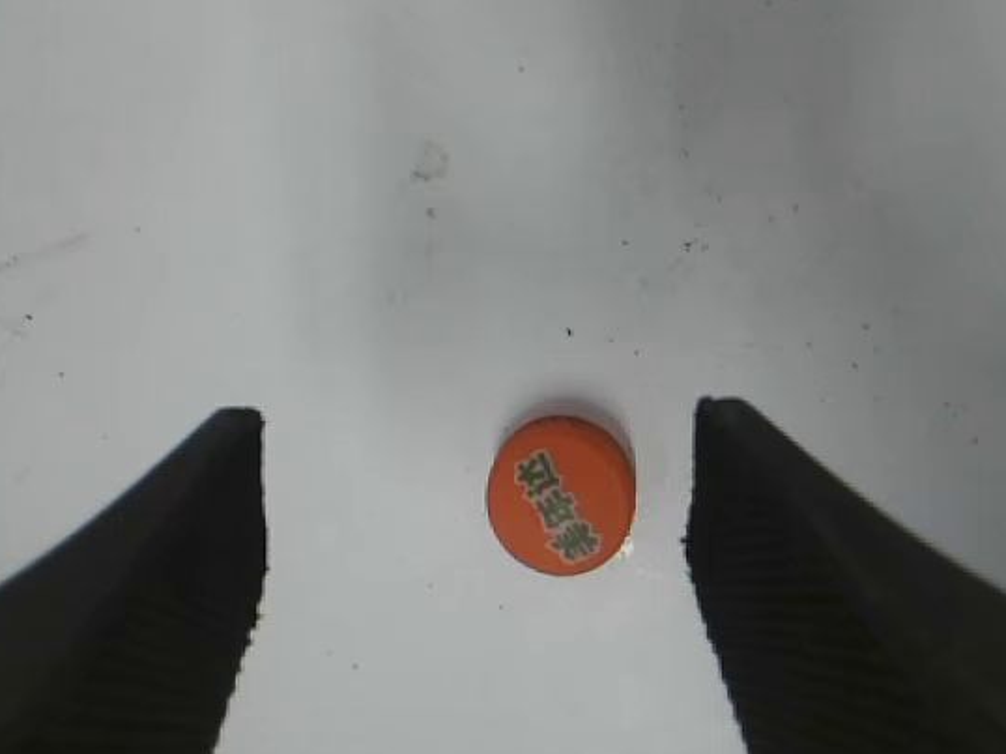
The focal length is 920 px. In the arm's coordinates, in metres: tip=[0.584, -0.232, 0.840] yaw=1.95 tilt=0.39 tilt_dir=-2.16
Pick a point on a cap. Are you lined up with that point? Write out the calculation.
Cap: at (560, 494)
Where the gripper would land: (549, 366)
Offset right in the picture: about 0.003 m
Offset up in the picture: about -0.026 m
Picture right, in the arm's axes = (cos(yaw), sin(yaw)) = (cos(1.95), sin(1.95)) = (-0.370, 0.929)
Picture up, in the arm's axes = (-sin(yaw), cos(yaw)) = (-0.929, -0.370)
Move = offset right * picture right + offset up * picture up = 0.003 * (-0.370, 0.929) + (-0.026) * (-0.929, -0.370) = (0.023, 0.012) m
Target = tip + move = (0.584, -0.232) + (0.023, 0.012) = (0.607, -0.220) m
Distance to move = sqrt(0.023^2 + 0.012^2) = 0.026 m
Lined up (within 0.02 m)? 0.026 >= 0.02, so no
